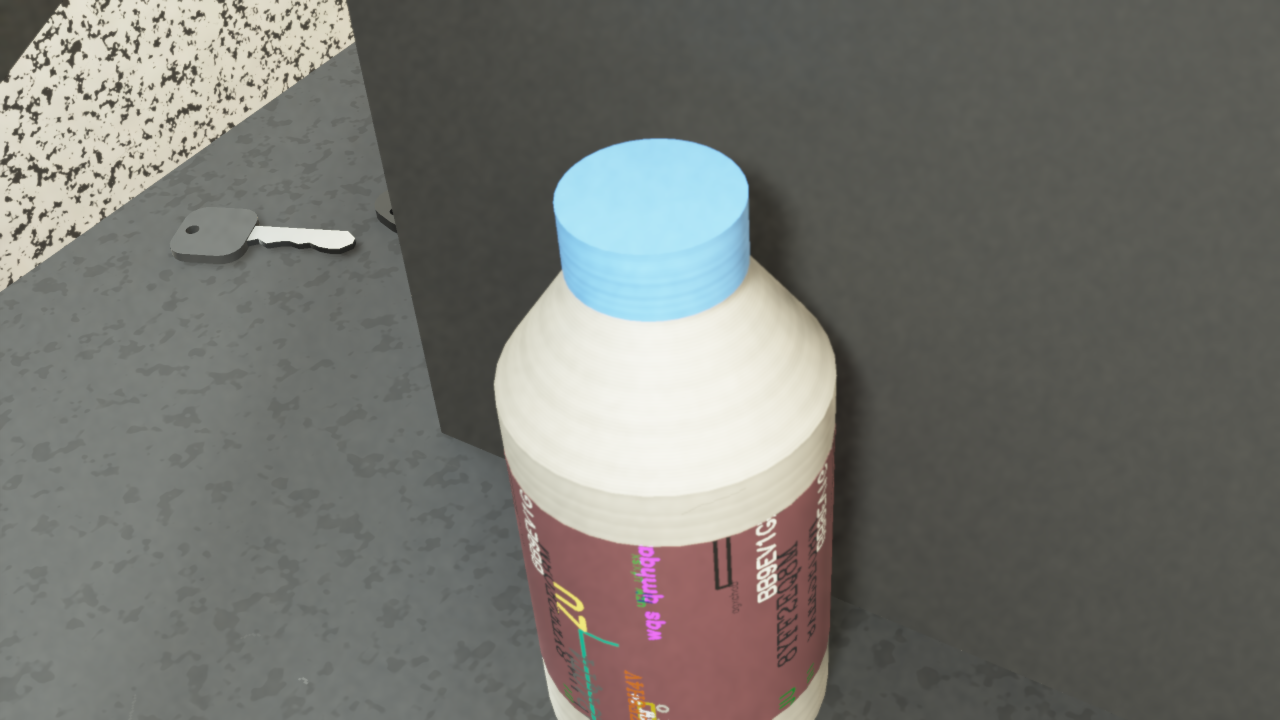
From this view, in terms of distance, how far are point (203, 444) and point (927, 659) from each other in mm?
182

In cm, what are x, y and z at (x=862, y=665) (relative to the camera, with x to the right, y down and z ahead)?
(4.6, 6.3, 31.0)

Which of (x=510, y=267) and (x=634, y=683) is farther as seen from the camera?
(x=510, y=267)

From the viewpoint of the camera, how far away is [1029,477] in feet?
0.884

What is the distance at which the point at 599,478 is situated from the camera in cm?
23.7

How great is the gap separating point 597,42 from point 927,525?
0.368 feet

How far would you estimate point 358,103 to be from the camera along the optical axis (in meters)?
0.482

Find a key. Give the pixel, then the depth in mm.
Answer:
(243, 231), 430 mm

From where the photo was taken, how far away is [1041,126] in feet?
0.732

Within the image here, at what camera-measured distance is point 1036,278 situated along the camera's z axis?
0.791ft

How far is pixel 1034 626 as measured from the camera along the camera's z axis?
0.964 ft

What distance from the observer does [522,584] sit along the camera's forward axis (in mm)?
332

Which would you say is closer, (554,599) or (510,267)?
(554,599)

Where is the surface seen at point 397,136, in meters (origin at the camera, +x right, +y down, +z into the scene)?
(-0.049, -0.045, 0.307)

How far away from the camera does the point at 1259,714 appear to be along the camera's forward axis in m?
0.275

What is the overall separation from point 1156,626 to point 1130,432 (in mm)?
46

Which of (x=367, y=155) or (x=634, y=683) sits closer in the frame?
(x=634, y=683)

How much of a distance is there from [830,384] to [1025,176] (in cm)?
4.6
